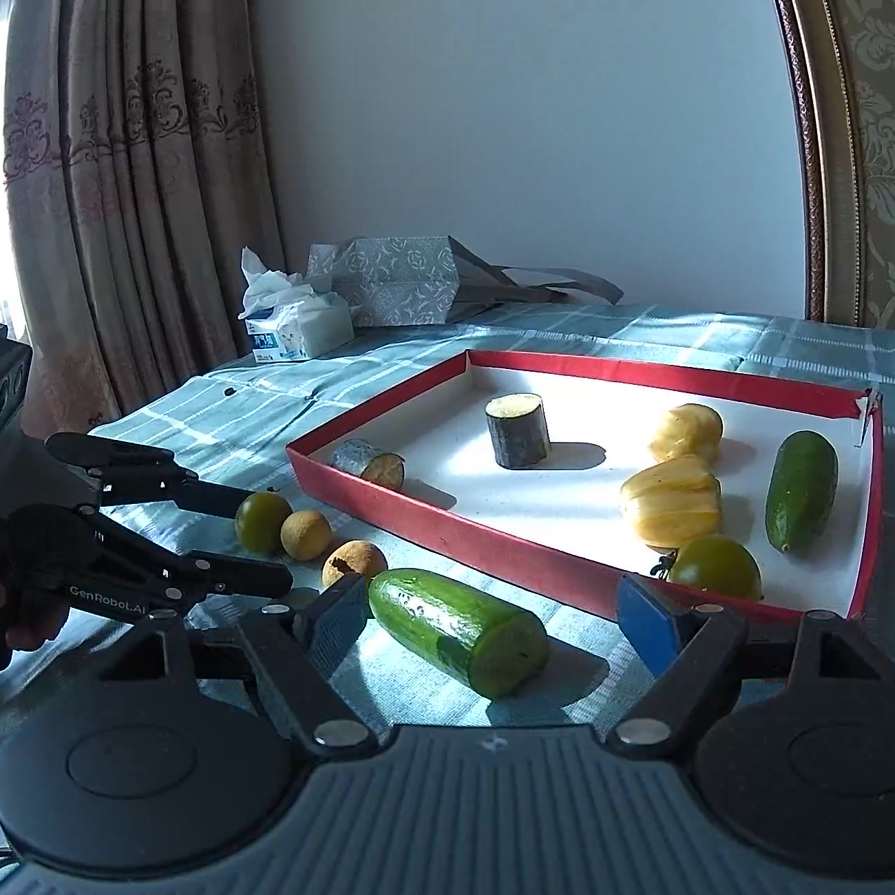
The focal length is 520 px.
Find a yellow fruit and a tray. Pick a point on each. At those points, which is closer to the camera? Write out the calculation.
Yellow fruit: at (304, 535), depth ≈ 24.5 cm
Tray: at (430, 414), depth ≈ 38.9 cm
Comparison: 24.5 < 38.9
Closer to the camera: yellow fruit
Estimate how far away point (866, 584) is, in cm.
13.4
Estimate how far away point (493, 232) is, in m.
0.875
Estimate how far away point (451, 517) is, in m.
0.212
